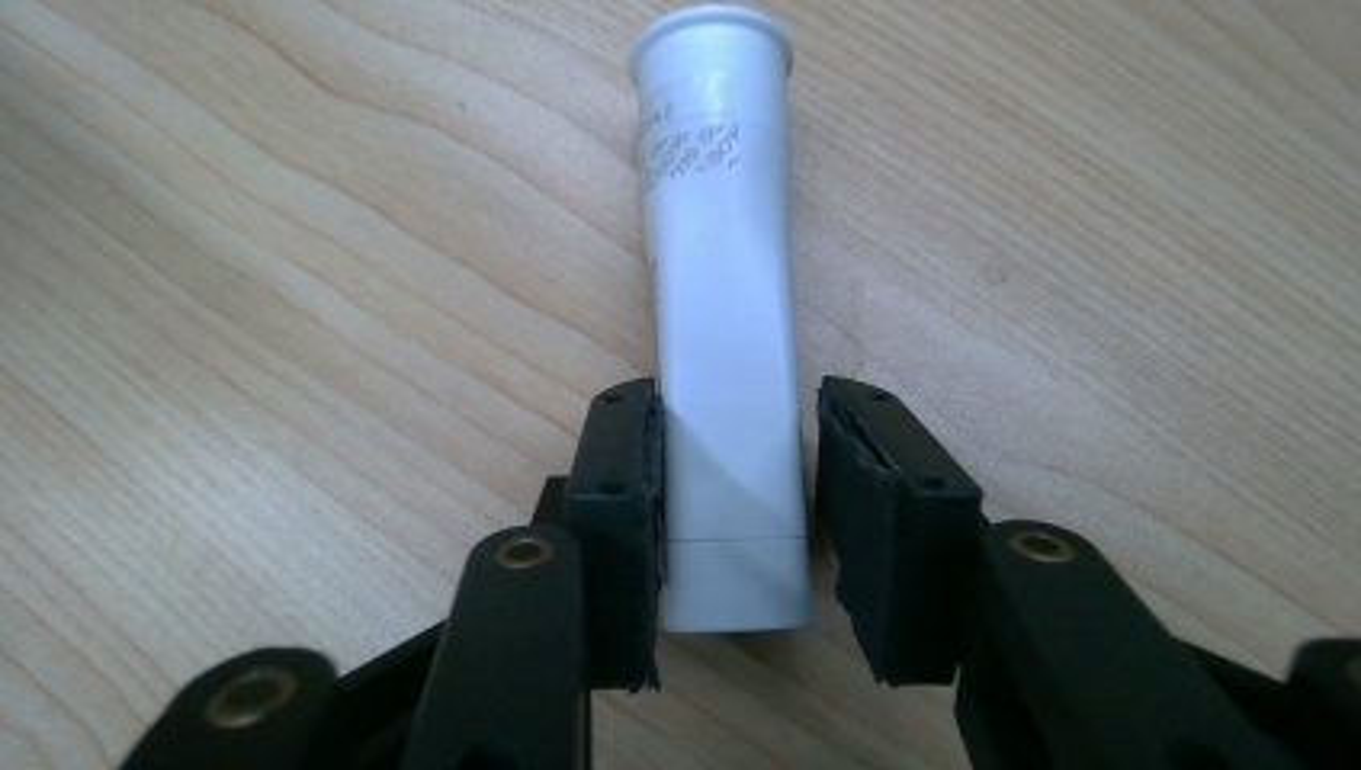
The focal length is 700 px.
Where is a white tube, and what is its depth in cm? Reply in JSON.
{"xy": [710, 56], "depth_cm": 10.1}
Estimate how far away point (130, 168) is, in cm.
12.1
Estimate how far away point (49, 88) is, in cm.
12.4
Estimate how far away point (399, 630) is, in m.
0.107
